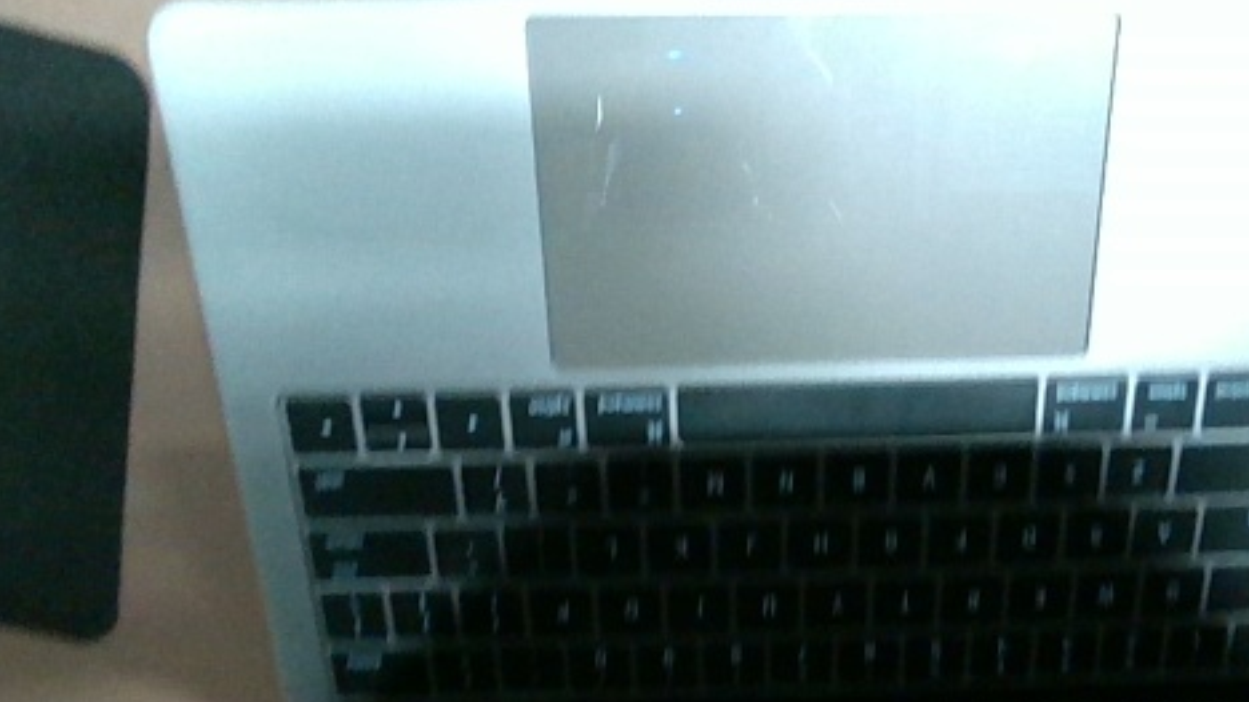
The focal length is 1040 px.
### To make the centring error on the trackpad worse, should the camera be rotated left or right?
left

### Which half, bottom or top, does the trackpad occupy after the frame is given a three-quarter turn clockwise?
top

